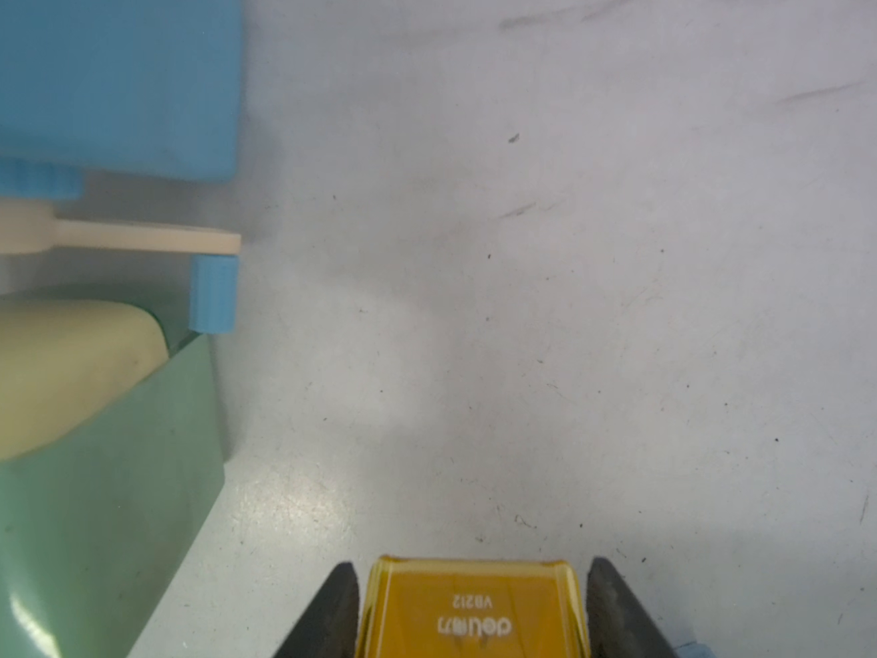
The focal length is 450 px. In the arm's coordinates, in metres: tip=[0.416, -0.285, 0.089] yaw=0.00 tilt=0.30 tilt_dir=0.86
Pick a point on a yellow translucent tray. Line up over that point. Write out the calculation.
Yellow translucent tray: pixel (472, 643)
Going straight down, the gripper lands at: (456, 580)
Offset right in the image ≈ -0.002 m
Offset up in the image ≈ 0.008 m (measured parallel to the ground, though from here the point appears below the landing spot)
Image right, in the arm's axes = (cos(yaw), sin(yaw)) = (cos(0.00), sin(0.00)) = (1.000, 0.000)
Image up, in the arm's axes = (-sin(yaw), cos(yaw)) = (0.000, 1.000)
Move = offset right * image right + offset up * image up = -0.002 * (1.000, 0.000) + 0.008 * (0.000, 1.000) = (-0.002, 0.008) m
Target = tip + move = (0.416, -0.285) + (-0.002, 0.008) = (0.414, -0.277) m
Distance to move = sqrt((-0.002)^2 + 0.008^2) = 0.008 m
Lined up before the move (within 0.02 m)? 0.008 < 0.02, so yes
